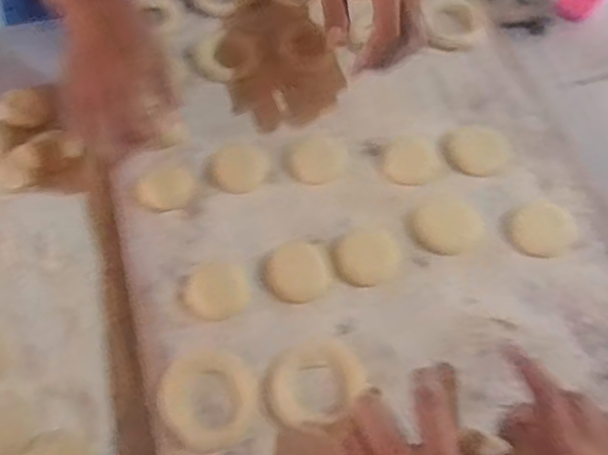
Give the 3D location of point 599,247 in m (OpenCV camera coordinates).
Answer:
(0.245, 0.015, 0.541)

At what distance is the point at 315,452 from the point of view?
0.427 m

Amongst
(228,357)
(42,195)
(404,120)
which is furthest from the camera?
(404,120)

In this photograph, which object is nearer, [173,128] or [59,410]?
[59,410]

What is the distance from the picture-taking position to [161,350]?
0.454 metres

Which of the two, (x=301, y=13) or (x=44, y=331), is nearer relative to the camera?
(x=44, y=331)

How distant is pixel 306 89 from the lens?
57.4cm

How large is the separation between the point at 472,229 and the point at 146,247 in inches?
11.01

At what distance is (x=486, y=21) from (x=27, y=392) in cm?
57.4

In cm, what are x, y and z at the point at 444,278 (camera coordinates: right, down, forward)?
(11.2, 4.1, 51.0)

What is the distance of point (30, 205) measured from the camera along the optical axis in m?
0.504

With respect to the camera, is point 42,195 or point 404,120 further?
point 404,120

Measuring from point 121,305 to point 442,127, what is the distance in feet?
1.120

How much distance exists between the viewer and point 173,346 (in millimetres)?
456

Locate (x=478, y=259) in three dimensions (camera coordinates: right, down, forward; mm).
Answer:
(142, 25, 518)

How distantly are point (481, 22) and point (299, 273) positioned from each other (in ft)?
1.153

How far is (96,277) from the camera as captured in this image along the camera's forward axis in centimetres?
50.3

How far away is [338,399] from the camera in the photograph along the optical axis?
451 mm

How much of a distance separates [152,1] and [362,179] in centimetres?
29.5

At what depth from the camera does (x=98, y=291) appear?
1.639ft

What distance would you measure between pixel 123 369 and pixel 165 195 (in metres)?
0.153

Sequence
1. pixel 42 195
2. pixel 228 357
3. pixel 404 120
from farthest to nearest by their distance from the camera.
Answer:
pixel 404 120, pixel 42 195, pixel 228 357

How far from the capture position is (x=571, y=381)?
0.489m
